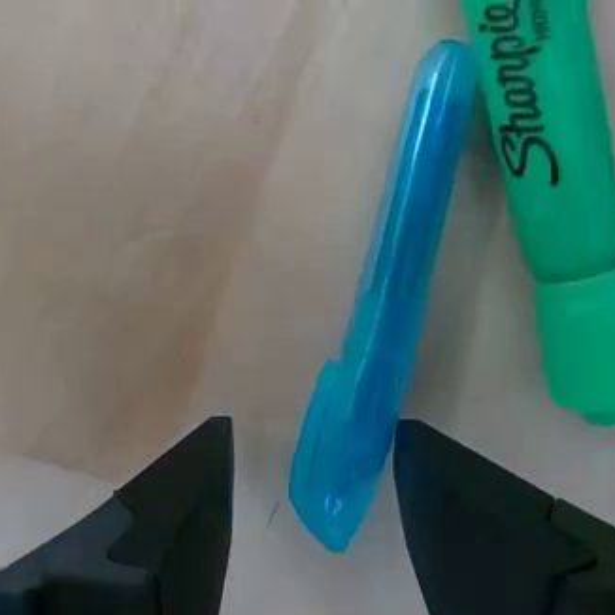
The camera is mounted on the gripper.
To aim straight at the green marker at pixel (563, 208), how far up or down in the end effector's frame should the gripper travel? up 0.04 m
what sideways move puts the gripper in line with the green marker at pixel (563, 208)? right 0.04 m
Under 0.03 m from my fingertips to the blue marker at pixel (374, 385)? yes
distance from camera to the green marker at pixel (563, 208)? about 0.10 m
